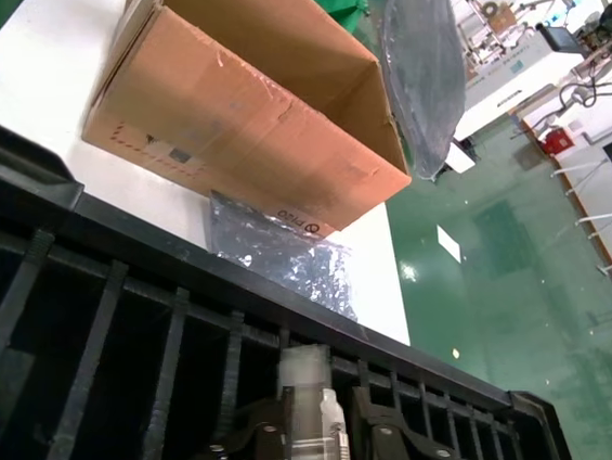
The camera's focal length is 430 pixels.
- camera to the bracket located at (311,386) distance pls
Use cm. Digits only.
= 27
- Is pixel (432,245) in excess of 500 cm from the lens?
= No.
- I need to know: is pixel (496,323) nearer the camera than pixel (98,53) is?
= No.
- Estimate the camera's range to pixel (530,382). Use cm. Digits only.
= 272
- depth from camera for pixel (225,282)
Use cm. Digits only.
= 25
- Looking at this photo, would you say pixel (33,352) is nearer to the camera than pixel (497,183)?
= Yes.
